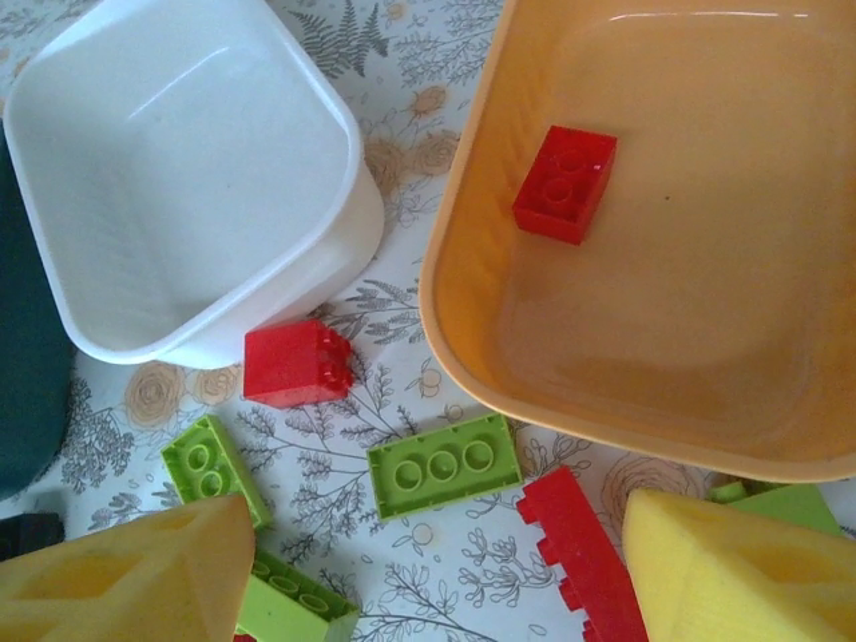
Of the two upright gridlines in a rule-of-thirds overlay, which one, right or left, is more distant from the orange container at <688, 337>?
Left
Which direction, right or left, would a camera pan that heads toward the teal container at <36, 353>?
Left
